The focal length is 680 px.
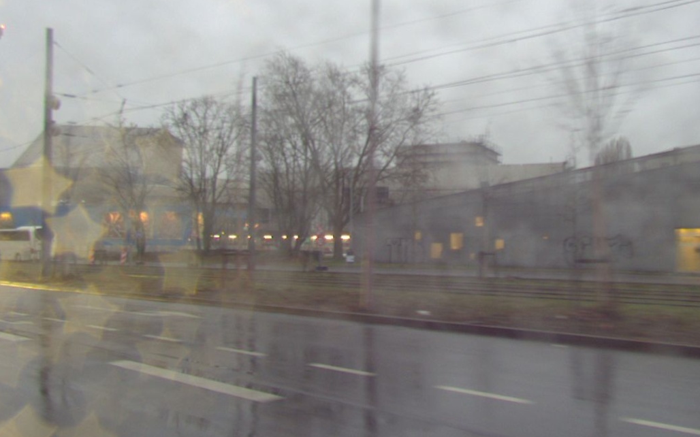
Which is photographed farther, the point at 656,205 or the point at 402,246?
the point at 402,246

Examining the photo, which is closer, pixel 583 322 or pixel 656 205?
pixel 583 322

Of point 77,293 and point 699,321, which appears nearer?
point 699,321

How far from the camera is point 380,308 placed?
561 inches

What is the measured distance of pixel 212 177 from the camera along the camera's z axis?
6912 cm

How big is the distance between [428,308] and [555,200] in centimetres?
3356

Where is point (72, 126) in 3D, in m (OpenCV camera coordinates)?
(-10.67, -3.49, 27.81)

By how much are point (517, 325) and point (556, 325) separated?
0.63 m

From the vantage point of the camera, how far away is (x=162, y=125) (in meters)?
69.4

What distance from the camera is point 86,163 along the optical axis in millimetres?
25141

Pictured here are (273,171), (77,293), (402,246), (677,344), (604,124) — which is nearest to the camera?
(677,344)

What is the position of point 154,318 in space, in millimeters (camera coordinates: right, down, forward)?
(-3769, 1906, 13737)

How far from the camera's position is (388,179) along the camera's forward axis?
243 ft

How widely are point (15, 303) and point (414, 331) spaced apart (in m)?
11.9

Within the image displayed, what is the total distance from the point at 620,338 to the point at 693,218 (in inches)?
1312

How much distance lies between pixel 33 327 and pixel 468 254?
1608 inches

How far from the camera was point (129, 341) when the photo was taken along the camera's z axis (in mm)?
40448

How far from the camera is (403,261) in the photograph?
56.1 metres

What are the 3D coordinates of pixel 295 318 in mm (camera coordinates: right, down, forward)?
(-997, 1853, 13041)

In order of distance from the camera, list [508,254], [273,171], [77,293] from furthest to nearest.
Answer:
[273,171], [508,254], [77,293]

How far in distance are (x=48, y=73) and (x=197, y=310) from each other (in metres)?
18.2

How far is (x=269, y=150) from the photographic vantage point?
199ft

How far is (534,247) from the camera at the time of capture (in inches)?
1823
